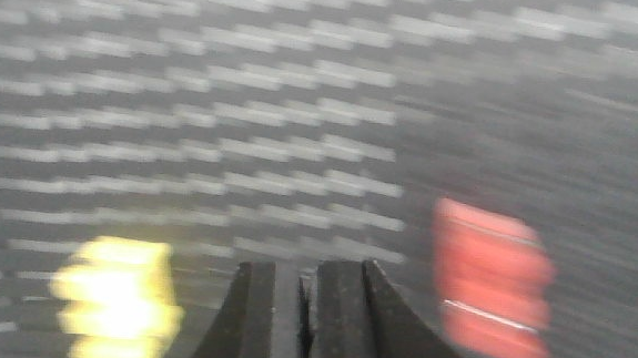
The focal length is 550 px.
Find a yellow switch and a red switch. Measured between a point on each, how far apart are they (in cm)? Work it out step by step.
Yellow switch: at (119, 304), depth ~ 23.8 cm
Red switch: at (492, 285), depth ~ 23.1 cm
Offset across the image ~ 15.8 cm
Depth offset = 23.8 - 23.1 = 0.7 cm
Distance = sqrt(offset across the image**2 + depth offset**2) = sqrt(15.8**2 + 0.7**2) = 15.8 cm
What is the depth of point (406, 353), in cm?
7.8
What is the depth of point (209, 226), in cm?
26.7
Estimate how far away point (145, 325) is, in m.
0.246
